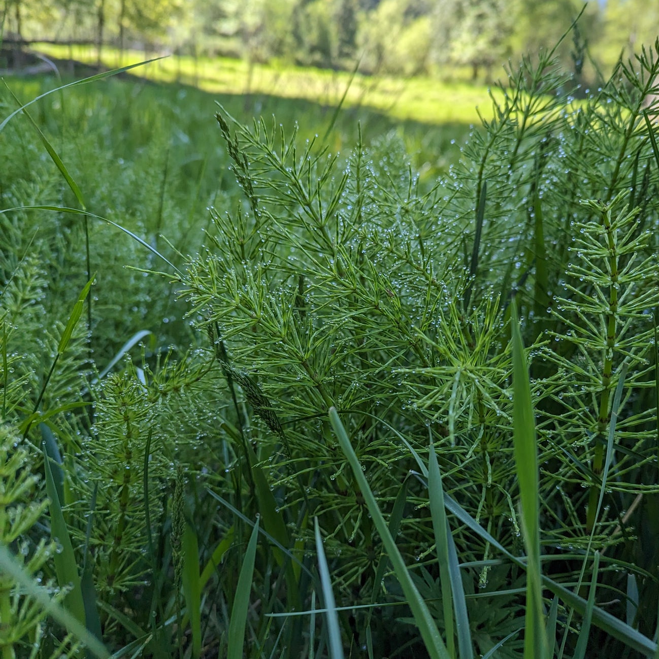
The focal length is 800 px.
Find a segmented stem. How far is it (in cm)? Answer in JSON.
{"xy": [606, 371], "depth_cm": 47.8}
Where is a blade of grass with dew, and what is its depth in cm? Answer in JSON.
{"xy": [466, 645], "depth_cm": 38.7}
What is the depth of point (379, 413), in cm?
55.2
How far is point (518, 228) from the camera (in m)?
0.732
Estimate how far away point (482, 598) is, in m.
0.523
